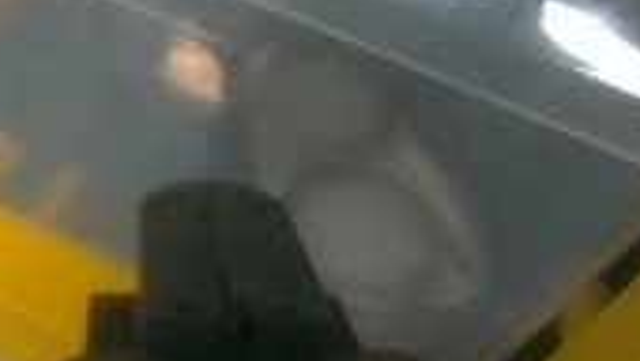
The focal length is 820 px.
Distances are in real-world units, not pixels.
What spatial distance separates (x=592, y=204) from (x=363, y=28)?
3.1 centimetres

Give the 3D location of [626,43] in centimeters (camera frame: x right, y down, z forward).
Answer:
(2.5, -1.2, 7.6)

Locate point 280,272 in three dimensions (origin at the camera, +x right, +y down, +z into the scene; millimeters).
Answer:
(-4, 9, 83)

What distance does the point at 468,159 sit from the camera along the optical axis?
8.2cm

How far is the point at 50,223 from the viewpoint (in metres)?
0.13

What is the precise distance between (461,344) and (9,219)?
0.07 meters

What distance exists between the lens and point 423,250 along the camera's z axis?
9.0cm

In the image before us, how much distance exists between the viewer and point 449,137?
3.18 inches

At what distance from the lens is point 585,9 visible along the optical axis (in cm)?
7.6

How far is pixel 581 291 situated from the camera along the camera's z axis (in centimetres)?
10.1

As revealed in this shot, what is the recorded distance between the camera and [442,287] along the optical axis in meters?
0.09

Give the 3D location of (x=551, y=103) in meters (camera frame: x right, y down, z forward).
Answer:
(0.020, -0.007, 0.081)

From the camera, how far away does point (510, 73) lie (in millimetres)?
80

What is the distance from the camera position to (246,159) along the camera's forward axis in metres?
0.09

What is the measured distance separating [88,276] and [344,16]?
6.9 centimetres
